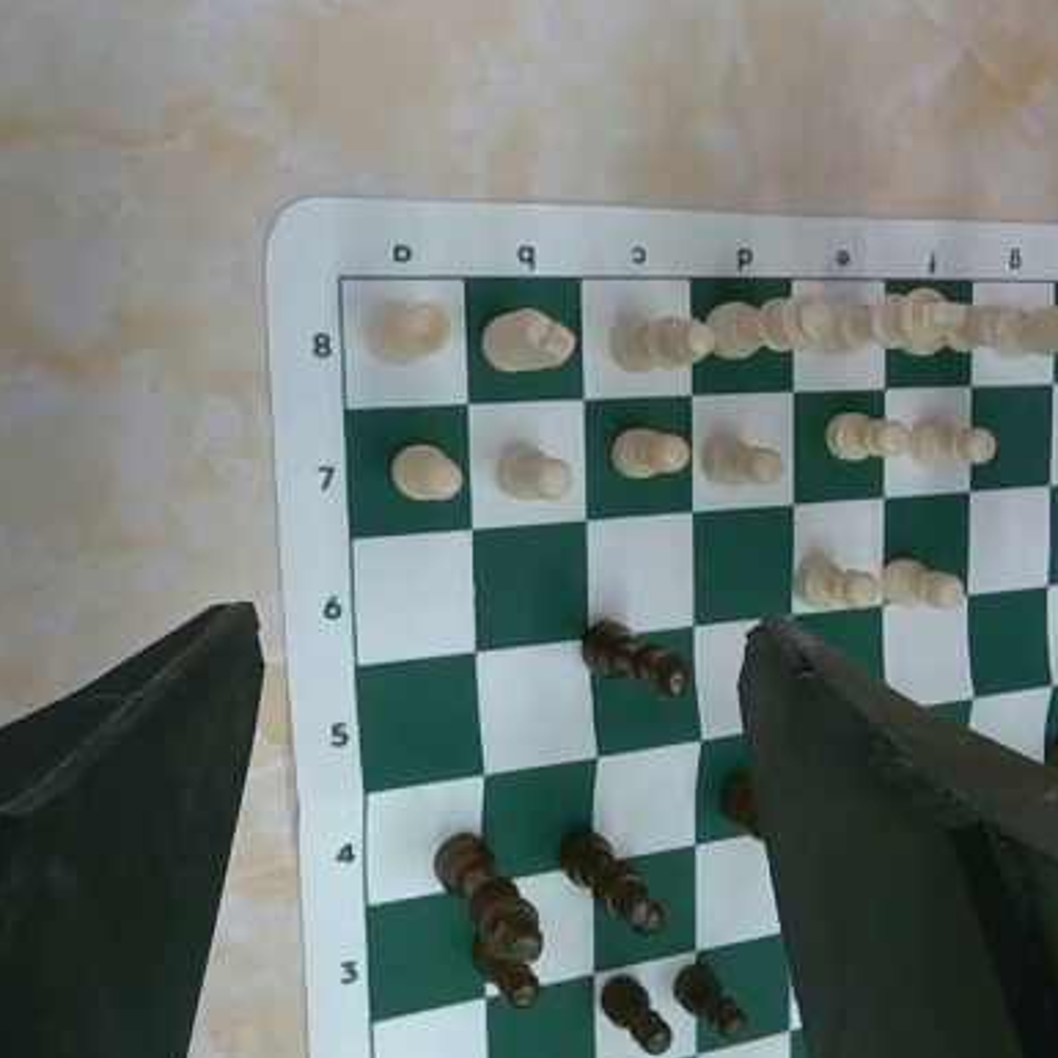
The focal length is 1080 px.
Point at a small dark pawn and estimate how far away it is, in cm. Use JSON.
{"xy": [627, 1009], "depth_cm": 33.7}
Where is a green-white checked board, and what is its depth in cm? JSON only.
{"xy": [452, 710], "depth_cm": 32.2}
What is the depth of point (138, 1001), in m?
0.104
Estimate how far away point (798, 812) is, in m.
0.121
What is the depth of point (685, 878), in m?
0.353
